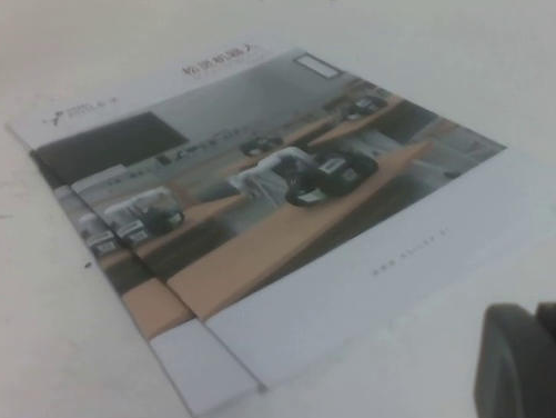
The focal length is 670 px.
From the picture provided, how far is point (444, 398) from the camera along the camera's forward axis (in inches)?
10.28

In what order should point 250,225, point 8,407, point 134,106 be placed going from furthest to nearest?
point 134,106 > point 250,225 > point 8,407

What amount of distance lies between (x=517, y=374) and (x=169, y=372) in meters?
0.21

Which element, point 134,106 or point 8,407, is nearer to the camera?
point 8,407

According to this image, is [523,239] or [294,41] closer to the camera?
[523,239]

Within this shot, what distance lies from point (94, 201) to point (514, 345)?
31.0 cm

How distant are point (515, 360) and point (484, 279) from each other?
0.736ft

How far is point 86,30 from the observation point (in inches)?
22.39

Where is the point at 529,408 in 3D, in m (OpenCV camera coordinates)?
(0.030, 0.024, 0.082)

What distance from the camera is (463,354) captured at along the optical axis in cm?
27.8

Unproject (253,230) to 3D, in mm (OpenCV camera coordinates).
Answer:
(-13, 11, 346)

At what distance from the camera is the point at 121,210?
368mm

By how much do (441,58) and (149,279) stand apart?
283 millimetres

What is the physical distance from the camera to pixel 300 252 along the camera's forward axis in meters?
0.33

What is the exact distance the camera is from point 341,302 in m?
0.30

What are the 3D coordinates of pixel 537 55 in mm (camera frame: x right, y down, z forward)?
(183, -108, 485)

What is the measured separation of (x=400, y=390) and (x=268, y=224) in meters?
0.12

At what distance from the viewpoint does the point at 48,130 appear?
0.44 metres

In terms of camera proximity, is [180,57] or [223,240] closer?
[223,240]

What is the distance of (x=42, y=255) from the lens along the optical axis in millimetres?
343

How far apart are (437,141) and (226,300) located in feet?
0.57

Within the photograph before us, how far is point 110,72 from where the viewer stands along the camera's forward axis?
0.50 m

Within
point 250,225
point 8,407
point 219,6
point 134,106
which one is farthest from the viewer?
point 219,6
